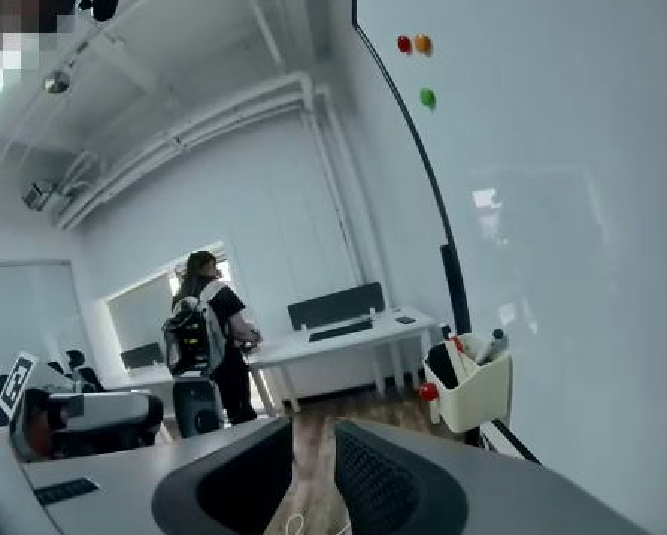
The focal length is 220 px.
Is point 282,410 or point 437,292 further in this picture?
point 282,410

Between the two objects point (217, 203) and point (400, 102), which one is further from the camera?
point (217, 203)

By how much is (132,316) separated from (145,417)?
3.192m

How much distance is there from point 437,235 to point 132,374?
10.416ft

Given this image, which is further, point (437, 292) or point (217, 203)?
point (217, 203)

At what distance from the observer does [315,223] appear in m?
1.992

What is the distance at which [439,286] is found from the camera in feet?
4.332

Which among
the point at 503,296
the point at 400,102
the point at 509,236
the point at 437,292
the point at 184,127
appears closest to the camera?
the point at 509,236

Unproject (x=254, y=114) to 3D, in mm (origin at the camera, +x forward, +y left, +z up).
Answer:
(1926, 715, 1470)

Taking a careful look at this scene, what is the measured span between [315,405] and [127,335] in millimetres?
2576

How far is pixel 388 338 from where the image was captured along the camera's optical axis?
1245mm

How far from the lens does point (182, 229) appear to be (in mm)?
2084

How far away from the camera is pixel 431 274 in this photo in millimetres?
1402

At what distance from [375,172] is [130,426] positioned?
7.032 ft

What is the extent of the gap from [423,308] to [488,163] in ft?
5.319

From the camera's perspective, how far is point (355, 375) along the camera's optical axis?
1886 mm

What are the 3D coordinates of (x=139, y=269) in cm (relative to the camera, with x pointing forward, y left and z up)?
(211.2, 221.6, 5.8)

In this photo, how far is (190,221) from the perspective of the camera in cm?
208.1

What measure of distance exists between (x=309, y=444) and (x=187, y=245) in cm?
215.7

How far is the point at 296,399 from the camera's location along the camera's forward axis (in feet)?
6.056

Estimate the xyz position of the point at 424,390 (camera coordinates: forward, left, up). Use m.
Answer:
(0.311, -0.147, -0.189)

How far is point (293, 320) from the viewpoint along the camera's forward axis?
1.856 metres

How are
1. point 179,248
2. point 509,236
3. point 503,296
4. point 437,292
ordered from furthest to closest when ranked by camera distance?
point 179,248, point 437,292, point 503,296, point 509,236
